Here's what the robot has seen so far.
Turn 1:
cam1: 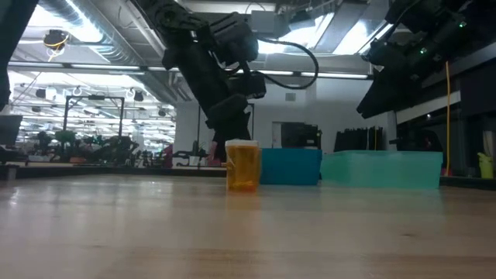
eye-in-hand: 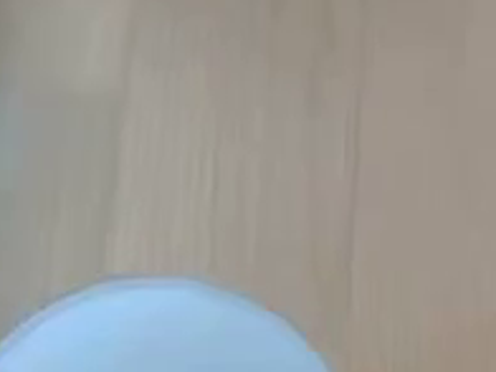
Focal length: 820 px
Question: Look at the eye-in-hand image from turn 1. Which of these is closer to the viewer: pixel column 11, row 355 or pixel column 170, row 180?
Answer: Pixel column 11, row 355

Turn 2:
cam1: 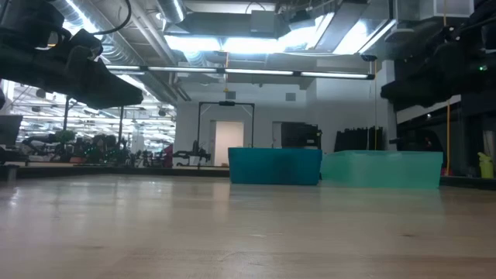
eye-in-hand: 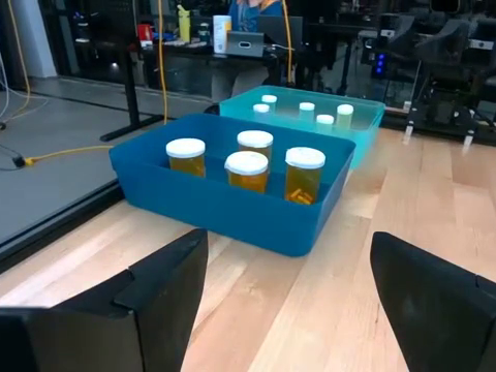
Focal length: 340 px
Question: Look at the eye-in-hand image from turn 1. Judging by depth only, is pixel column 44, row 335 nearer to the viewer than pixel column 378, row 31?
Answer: Yes

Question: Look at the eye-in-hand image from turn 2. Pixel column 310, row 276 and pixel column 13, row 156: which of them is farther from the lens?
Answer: Pixel column 13, row 156

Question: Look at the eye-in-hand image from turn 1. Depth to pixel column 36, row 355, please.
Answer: 82 mm

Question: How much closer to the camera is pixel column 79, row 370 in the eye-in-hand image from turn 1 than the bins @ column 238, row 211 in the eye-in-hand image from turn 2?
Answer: 249 mm

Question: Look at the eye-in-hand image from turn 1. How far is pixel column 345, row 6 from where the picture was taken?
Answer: 184 mm

